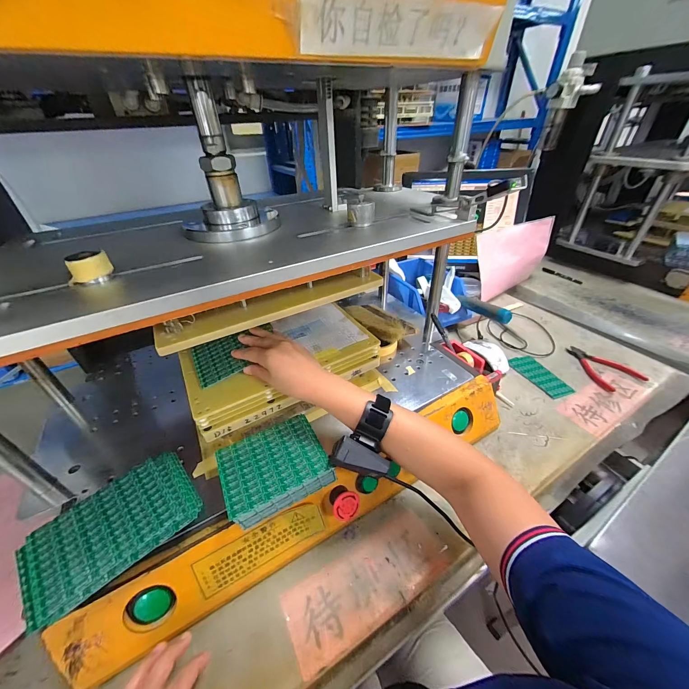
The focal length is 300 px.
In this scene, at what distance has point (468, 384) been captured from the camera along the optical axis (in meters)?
0.52

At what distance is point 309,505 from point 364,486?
7.9 cm

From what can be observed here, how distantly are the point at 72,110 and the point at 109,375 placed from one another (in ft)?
1.43

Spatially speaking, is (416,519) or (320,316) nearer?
(416,519)

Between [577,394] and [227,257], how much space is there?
697 mm

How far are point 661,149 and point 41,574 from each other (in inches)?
69.53

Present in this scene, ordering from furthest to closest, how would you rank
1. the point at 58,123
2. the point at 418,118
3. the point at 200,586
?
the point at 418,118, the point at 58,123, the point at 200,586

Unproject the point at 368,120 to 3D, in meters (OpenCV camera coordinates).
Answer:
(0.052, -0.489, 0.645)

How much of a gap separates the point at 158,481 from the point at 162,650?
0.16 m

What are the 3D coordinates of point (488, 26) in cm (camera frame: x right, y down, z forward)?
(14.0, -31.0, 28.8)

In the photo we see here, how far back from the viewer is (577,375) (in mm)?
645

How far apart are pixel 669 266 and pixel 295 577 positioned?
125.4cm

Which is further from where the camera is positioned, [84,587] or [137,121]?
[137,121]

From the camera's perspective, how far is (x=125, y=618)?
0.31m

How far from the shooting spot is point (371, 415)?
1.191 feet

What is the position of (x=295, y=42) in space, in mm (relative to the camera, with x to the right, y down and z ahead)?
(-39, -241, 236)

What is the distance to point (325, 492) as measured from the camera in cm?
40.2

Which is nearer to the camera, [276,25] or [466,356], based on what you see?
[276,25]

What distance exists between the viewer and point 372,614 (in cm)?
34.8

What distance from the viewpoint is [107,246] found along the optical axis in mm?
405

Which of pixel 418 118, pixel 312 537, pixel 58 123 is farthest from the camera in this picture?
pixel 418 118

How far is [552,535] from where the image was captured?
0.27m

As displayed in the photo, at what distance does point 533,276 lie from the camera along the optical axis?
989mm
